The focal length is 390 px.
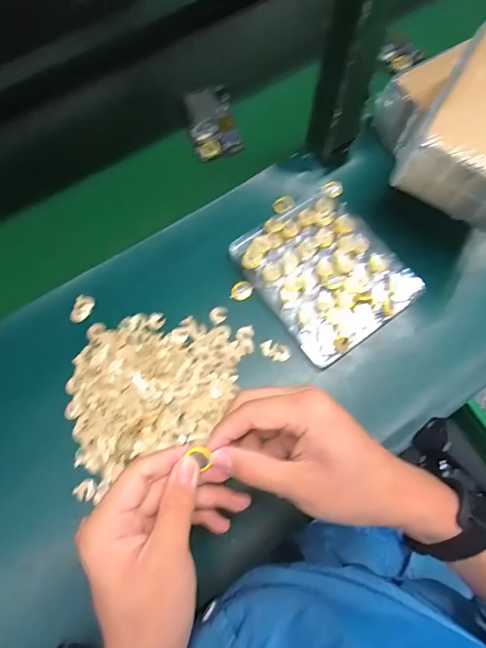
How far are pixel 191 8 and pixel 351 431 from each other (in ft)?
2.154

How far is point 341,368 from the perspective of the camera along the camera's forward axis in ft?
1.413

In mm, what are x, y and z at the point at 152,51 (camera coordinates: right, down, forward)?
(-140, -421, 609)

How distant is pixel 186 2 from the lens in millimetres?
591

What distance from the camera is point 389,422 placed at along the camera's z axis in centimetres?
41.1

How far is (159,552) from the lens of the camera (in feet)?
0.811

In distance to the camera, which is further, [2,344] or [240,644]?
[2,344]

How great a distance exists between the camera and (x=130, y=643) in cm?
23.6

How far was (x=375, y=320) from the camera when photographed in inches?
17.14

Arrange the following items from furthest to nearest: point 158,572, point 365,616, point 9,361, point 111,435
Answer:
point 9,361 → point 111,435 → point 365,616 → point 158,572

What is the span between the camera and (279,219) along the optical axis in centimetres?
46.2

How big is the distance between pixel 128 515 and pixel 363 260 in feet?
1.131

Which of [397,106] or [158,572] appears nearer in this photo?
[158,572]

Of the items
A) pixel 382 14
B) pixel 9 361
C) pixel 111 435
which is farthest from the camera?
pixel 382 14

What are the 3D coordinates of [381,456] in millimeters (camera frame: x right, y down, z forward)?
(97, 93, 276)

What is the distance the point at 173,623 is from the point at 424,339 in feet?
1.201

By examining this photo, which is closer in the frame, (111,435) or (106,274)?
(111,435)

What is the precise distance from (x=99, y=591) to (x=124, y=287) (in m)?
0.323

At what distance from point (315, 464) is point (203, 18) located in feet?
2.204

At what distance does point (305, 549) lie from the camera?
465mm

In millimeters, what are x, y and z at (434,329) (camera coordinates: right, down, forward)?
(221, 6, 456)

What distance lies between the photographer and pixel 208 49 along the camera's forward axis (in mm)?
638

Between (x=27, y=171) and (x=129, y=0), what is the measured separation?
29.6cm
